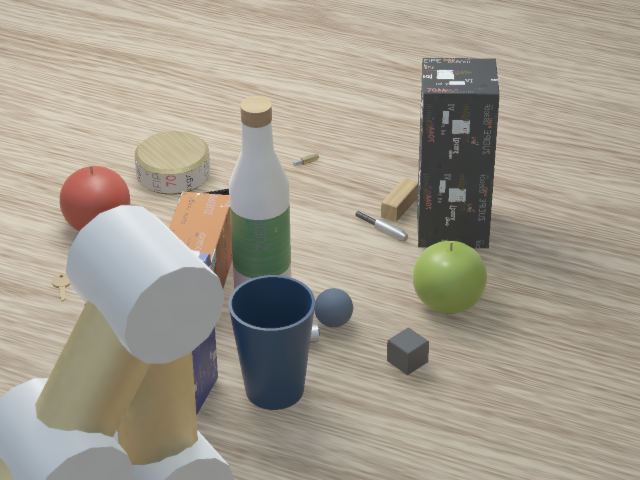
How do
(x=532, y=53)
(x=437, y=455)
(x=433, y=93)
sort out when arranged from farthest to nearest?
(x=532, y=53) > (x=433, y=93) > (x=437, y=455)

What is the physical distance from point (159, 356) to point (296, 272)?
57.4 cm

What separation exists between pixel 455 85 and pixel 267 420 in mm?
391

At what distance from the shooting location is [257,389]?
1530 mm

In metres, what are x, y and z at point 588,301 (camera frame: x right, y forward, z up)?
(0.278, 1.670, -0.064)

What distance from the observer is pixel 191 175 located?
1813mm

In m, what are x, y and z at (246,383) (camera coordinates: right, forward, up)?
(-0.070, 1.539, -0.137)

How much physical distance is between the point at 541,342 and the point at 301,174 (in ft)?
1.255

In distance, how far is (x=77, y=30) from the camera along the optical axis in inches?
83.39

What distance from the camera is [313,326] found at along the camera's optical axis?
161.3 cm

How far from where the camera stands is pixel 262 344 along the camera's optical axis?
1482mm

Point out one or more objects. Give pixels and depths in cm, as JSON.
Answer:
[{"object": "box", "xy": [457, 150], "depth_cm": 166.4}, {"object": "key", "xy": [61, 284], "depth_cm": 169.4}]

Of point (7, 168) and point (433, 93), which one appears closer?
point (433, 93)

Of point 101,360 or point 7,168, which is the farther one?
point 7,168

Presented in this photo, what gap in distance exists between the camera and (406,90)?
1.995 metres

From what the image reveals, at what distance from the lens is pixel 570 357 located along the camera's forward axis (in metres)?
1.601

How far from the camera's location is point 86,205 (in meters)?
1.720

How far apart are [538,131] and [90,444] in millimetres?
930
